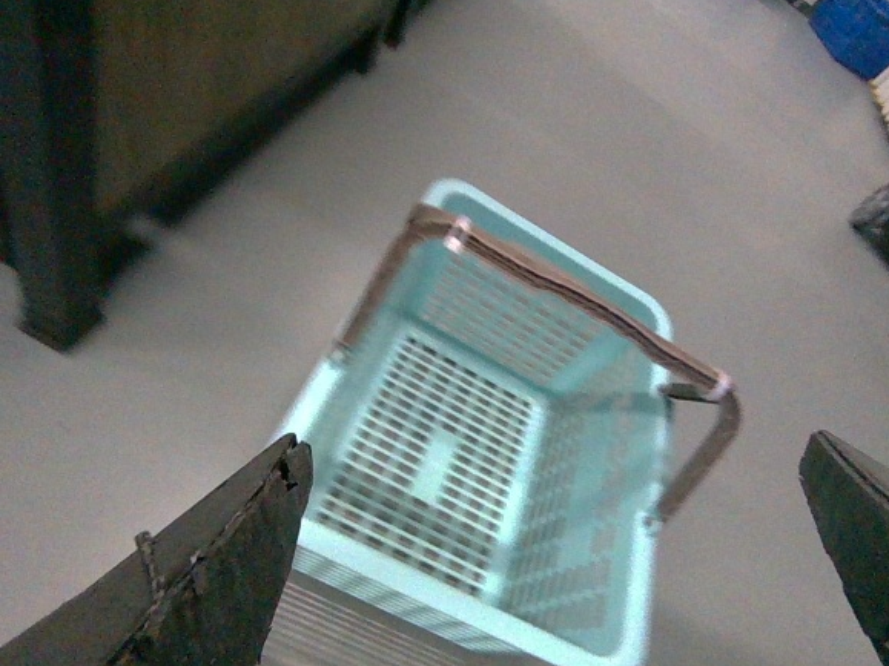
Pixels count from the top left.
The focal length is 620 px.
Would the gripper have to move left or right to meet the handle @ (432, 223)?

left

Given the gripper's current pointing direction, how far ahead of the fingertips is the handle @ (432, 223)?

roughly 0.304 meters

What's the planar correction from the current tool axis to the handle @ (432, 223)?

left 0.048 meters, down 0.070 meters

